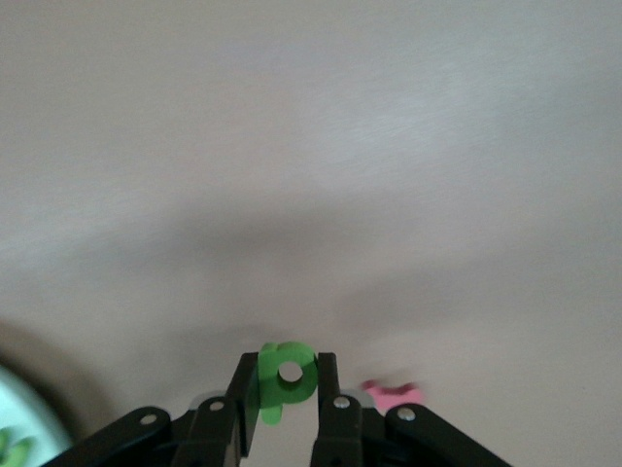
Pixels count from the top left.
Input: I want to know how far the green letter at (284, 382) is from the camera. Measure in inches. No need to be exact. Spell it out.
Output: six inches
Input: Determine the distance from the green letter at (284, 382) to the spot at pixel (547, 128). Measure in inches. No need to be exact. Spell it out.
Output: seven inches
Input: what is distance of the spot at pixel (21, 423) to the camera
Measure in inches. No need to be exact. Spell it out.
Output: nine inches
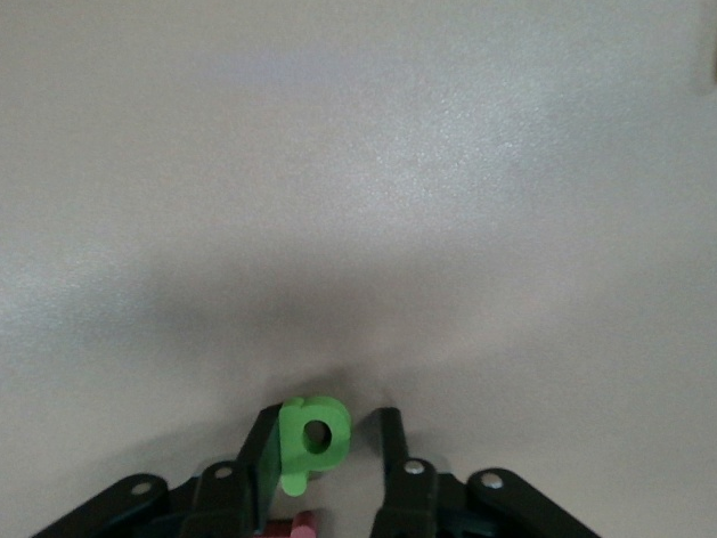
Input: I want to know how far the spot at pixel (80, 508) is from the camera. Measure in inches. No need to be exact. Spell it out.
Output: four inches
Input: Determine the distance from the spot at pixel (80, 508) to the spot at pixel (160, 459). Measure in inches. No need to be exact. Spell it out.
Output: two inches
Input: what is distance of the spot at pixel (160, 459) to the camera
Measure in inches. No need to be exact. Spell it out.
Output: six inches
